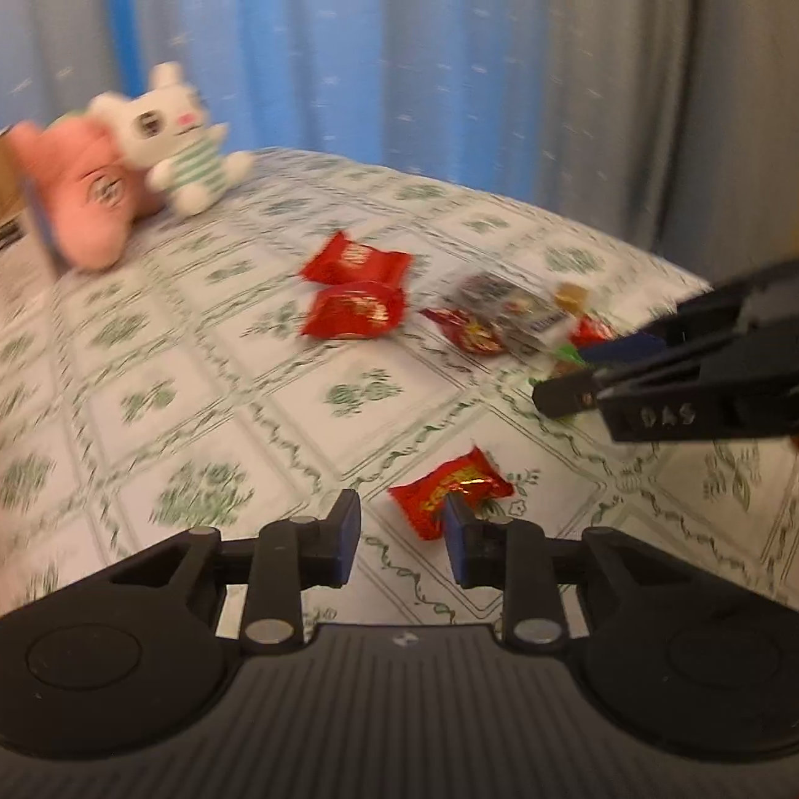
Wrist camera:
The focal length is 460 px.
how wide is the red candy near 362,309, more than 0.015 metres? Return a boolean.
True
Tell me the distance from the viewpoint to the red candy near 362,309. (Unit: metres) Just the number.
0.259
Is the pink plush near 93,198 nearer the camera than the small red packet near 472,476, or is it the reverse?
small red packet
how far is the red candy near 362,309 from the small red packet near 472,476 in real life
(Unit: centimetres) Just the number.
11.9
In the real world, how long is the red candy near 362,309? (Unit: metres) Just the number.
0.055
